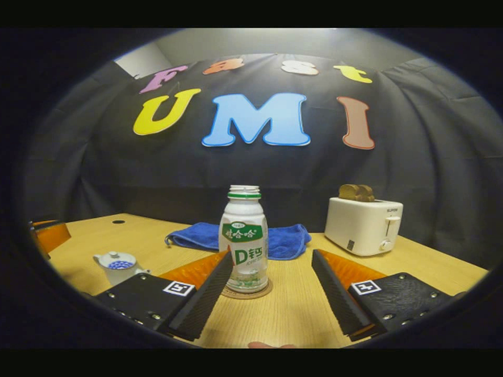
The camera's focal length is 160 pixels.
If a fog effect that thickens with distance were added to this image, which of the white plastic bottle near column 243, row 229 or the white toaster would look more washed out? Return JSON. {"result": "the white toaster"}
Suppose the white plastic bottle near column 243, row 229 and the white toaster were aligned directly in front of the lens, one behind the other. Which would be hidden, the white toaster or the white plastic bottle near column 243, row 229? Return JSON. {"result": "the white toaster"}
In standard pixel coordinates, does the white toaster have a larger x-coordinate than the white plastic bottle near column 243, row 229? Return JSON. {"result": "yes"}
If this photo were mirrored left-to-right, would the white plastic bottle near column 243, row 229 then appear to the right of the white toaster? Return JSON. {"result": "yes"}
